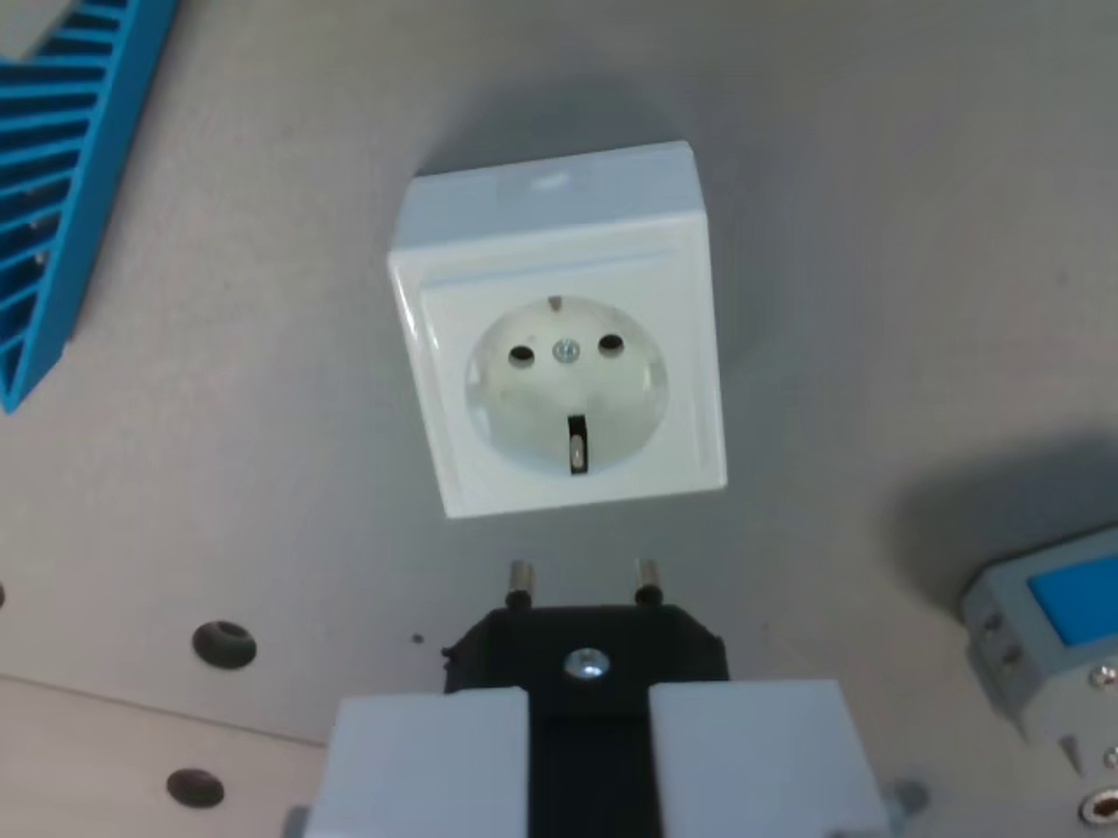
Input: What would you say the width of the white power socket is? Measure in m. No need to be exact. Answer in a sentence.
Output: My estimate is 0.06 m.
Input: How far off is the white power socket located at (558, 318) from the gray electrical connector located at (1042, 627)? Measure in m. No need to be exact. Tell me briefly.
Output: approx 0.15 m
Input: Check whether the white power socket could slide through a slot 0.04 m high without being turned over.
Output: Nope
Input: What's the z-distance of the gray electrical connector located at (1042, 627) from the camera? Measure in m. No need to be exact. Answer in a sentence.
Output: The gray electrical connector located at (1042, 627) sits about 0.27 m away.
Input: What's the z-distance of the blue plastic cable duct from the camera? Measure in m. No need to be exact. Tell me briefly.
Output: Somewhere near 0.20 m.
